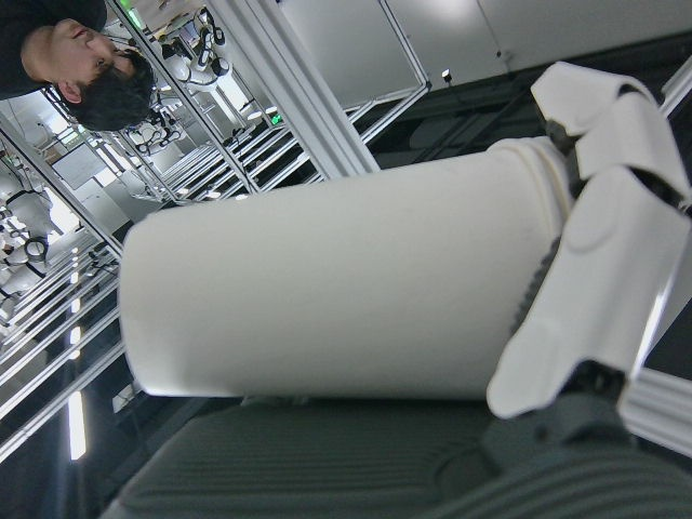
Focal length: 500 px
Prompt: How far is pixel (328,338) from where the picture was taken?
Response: Approx. 11.3 centimeters.

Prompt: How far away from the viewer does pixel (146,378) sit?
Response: Approx. 13.3 centimeters.

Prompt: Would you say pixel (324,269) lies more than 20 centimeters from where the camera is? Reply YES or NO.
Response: NO.

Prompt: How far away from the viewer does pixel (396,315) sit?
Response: Approx. 10.8 centimeters.

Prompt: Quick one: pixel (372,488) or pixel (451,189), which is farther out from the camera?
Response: Pixel (451,189).

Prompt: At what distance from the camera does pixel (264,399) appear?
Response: Approx. 12.6 centimeters.

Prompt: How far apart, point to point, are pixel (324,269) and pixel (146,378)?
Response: Approx. 6.0 centimeters.

